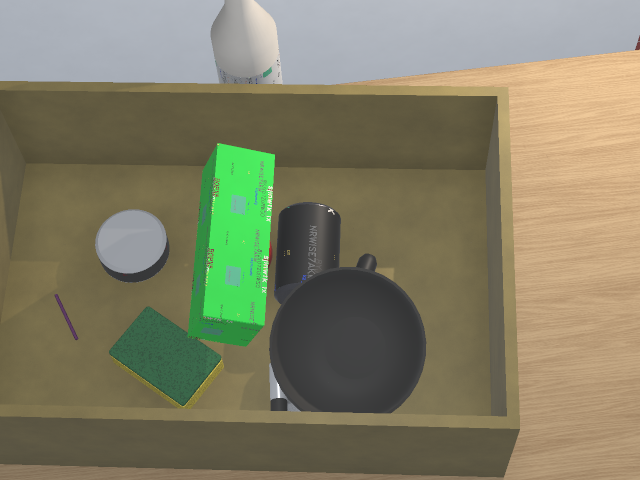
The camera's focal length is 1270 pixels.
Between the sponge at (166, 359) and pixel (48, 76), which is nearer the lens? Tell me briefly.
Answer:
The sponge at (166, 359) is the nearer one.
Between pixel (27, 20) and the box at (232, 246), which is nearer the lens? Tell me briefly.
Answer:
The box at (232, 246) is the nearer one.
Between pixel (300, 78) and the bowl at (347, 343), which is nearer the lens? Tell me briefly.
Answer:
The bowl at (347, 343) is the nearer one.
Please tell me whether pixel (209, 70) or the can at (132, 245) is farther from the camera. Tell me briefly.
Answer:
Pixel (209, 70) is further away.
